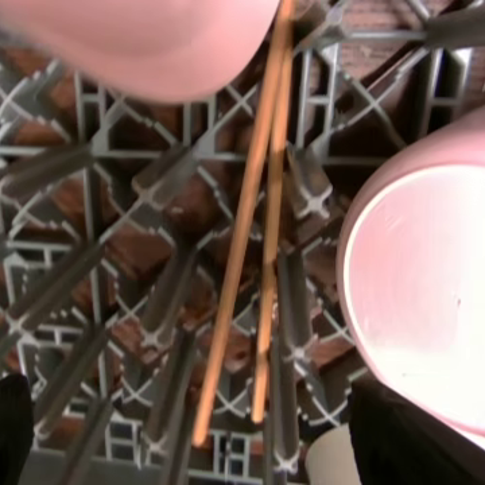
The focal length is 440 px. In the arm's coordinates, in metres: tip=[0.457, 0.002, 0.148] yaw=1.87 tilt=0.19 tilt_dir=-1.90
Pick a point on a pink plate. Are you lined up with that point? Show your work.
Pink plate: at (124, 33)
Where the gripper would land: (229, 231)
Gap right in the image: about -0.017 m
Gap up in the image: about 0.074 m
Image right, in the arm's axes = (cos(yaw), sin(yaw)) = (cos(1.87), sin(1.87)) = (-0.295, 0.956)
Image up, in the arm's axes = (-sin(yaw), cos(yaw)) = (-0.956, -0.295)
Move = gap right * image right + gap up * image up = -0.017 * (-0.295, 0.956) + 0.074 * (-0.956, -0.295) = (-0.066, -0.038) m
Goal = tip + move = (0.457, 0.002) + (-0.066, -0.038) = (0.391, -0.036) m
Distance to move = sqrt((-0.066)^2 + (-0.038)^2) = 0.076 m
Lined up (within 0.02 m)? 0.076 >= 0.02, so no
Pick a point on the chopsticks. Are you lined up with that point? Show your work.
Chopsticks: at (240, 256)
Where the gripper would land: (229, 231)
Gap right in the image: about 0.006 m
Gap up in the image: about -0.012 m
Image right, in the arm's axes = (cos(yaw), sin(yaw)) = (cos(1.87), sin(1.87)) = (-0.295, 0.956)
Image up, in the arm's axes = (-sin(yaw), cos(yaw)) = (-0.956, -0.295)
Move = gap right * image right + gap up * image up = 0.006 * (-0.295, 0.956) + (-0.012) * (-0.956, -0.295) = (0.010, 0.009) m
Goal = tip + move = (0.457, 0.002) + (0.010, 0.009) = (0.467, 0.011) m
Distance to move = sqrt(0.010^2 + 0.009^2) = 0.013 m
Lined up (within 0.02 m)? 0.013 < 0.02, so yes
